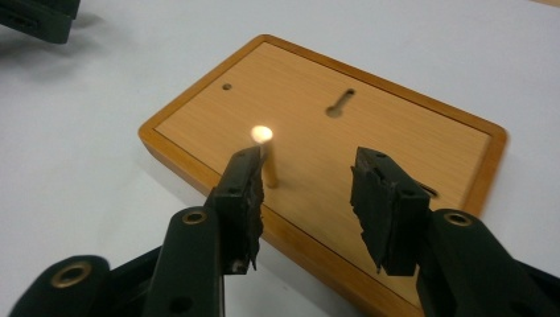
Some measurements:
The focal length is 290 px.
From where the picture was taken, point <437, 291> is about 65 mm away.
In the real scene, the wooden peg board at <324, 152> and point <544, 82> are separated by 185 mm, point to point.
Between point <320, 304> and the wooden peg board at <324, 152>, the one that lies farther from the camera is the wooden peg board at <324, 152>.
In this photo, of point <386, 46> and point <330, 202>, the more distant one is point <386, 46>.
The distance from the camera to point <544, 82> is 208 mm.
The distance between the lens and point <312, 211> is 136 mm.
